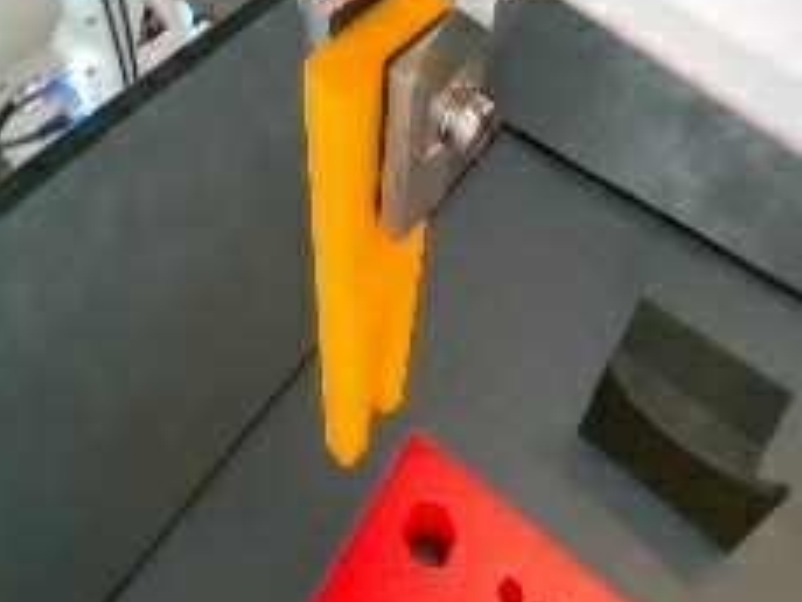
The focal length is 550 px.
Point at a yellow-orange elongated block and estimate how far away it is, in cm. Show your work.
Position in the image: (369, 285)
Endpoints: (336, 452), (379, 6)
Span in the image = sqrt((379 - 336)**2 + (452 - 6)**2) = 448 px
Physical span ~ 14.5 cm
Depth = focal length * physical span / span in the image = 550 * 14.5 / 448 = 17.8 cm
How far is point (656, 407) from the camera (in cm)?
45.2
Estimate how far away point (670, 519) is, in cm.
41.3
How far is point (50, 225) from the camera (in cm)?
38.4
